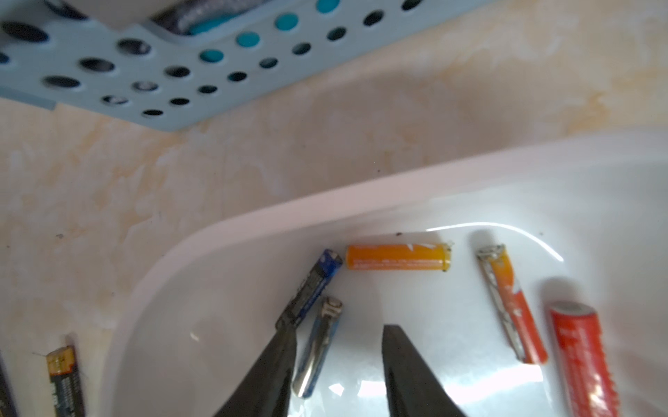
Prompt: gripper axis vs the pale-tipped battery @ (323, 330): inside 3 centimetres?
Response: yes

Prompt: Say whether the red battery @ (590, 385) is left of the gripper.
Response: no

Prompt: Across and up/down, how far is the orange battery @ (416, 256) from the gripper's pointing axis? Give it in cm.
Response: 3.3 centimetres right, 2.6 centimetres up

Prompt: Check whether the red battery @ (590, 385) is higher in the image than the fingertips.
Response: no

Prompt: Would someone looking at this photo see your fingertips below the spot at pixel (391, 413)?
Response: no

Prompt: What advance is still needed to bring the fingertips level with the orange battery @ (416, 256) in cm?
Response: 1.6 centimetres

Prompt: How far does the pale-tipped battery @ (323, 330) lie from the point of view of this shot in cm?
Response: 10.8 centimetres

